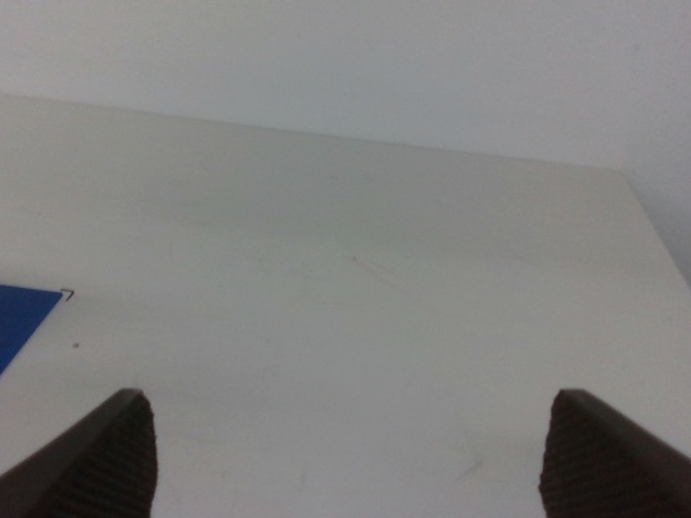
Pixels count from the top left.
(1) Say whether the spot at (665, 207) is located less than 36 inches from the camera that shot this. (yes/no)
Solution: Yes.
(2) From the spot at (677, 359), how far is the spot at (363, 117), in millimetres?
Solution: Approx. 351 millimetres.
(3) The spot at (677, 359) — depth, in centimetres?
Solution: Approx. 38.8 centimetres.
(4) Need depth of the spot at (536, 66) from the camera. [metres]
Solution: Approx. 0.592 metres.
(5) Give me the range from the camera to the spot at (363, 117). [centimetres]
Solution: Approx. 62.4 centimetres.
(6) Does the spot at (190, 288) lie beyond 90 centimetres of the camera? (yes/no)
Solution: No.
